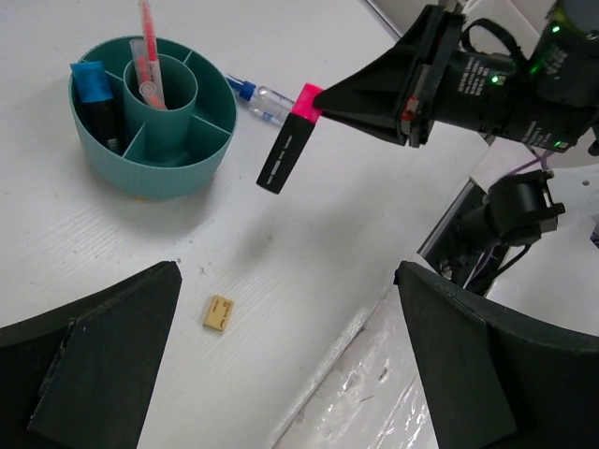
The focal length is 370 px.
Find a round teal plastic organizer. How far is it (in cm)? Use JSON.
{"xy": [173, 154], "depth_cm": 38.5}
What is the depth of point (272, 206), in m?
0.46
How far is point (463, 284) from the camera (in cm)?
54.4
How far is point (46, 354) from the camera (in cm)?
7.4
